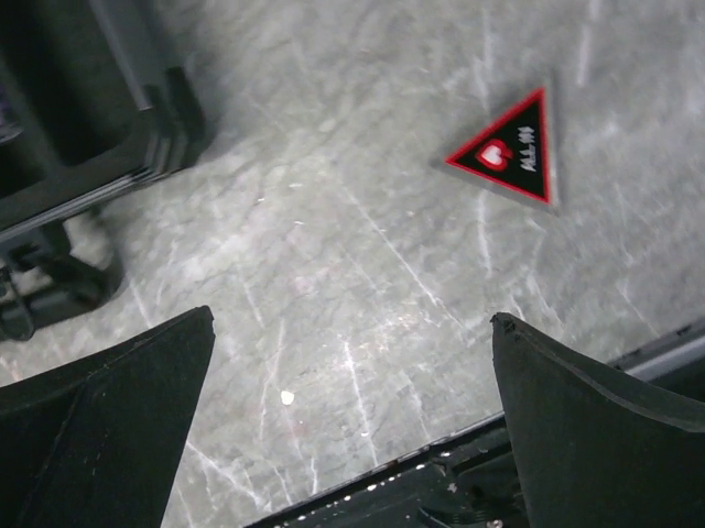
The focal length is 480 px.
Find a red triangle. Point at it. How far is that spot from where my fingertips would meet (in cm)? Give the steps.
Where the fingertips would meet: pixel (348, 321), depth ≈ 14.9 cm
Red triangle: pixel (505, 156), depth ≈ 23.4 cm
Ahead = object depth - fingertip depth = 23.4 - 14.9 = 8.5 cm
Right of the fingertips ≈ 7.4 cm
Down from the fingertips ≈ -7.0 cm
Distance = sqrt(ahead^2 + right^2 + down^2) = sqrt(8.5^2 + 7.4^2 + (-7.0)^2) = 13.3 cm
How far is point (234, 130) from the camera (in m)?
0.26
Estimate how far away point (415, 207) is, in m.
0.26
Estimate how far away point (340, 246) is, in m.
0.27
